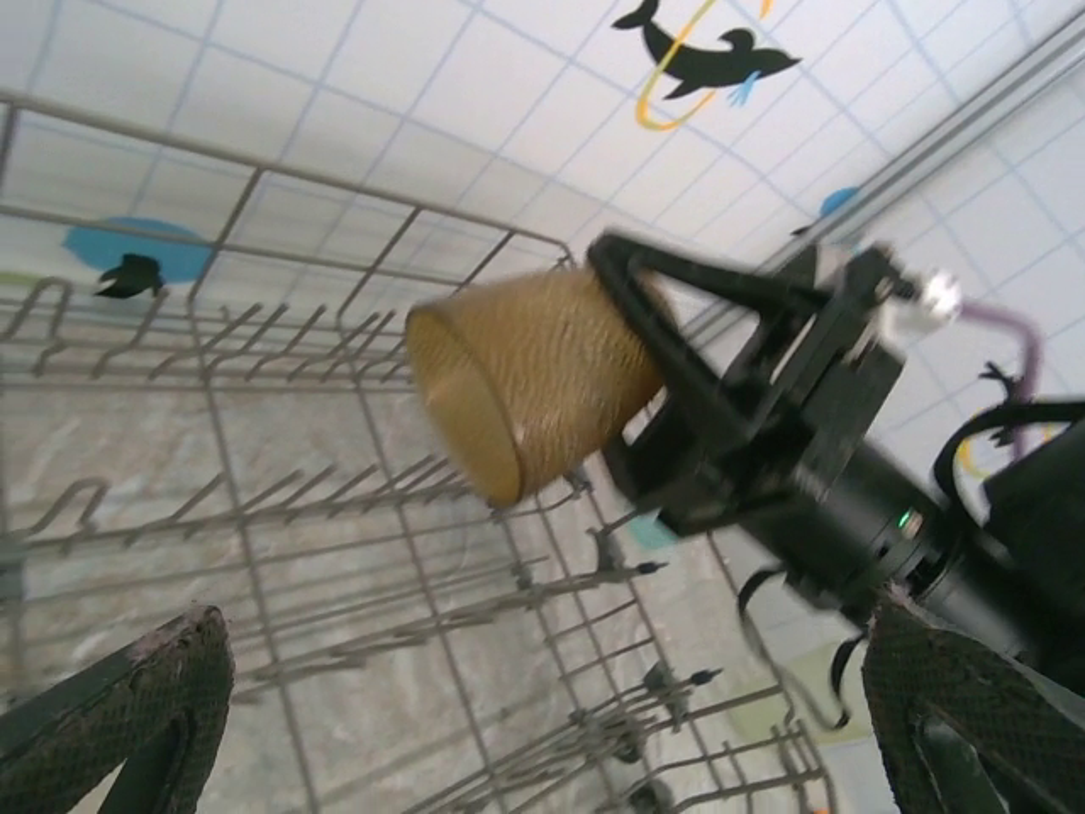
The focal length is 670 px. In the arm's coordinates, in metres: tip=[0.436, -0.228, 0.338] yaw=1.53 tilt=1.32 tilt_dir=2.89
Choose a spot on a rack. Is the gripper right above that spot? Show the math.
Rack: pixel (446, 653)
Where the gripper would land: below the image
Offset right in the image ≈ 0.174 m
Offset up in the image ≈ 0.158 m
Image right, in the arm's axes = (cos(yaw), sin(yaw)) = (cos(1.53), sin(1.53)) = (0.041, 0.999)
Image up, in the arm's axes = (-sin(yaw), cos(yaw)) = (-0.999, 0.041)
Move = offset right × image right + offset up × image up = 0.174 × (0.041, 0.999) + 0.158 × (-0.999, 0.041) = (-0.151, 0.180) m
Target = tip + move = (0.436, -0.228) + (-0.151, 0.180) = (0.285, -0.048) m
Distance to move = √((-0.151)² + 0.180²) = 0.235 m
Lined up (within 0.02 m)? 0.235 ≥ 0.02, so no
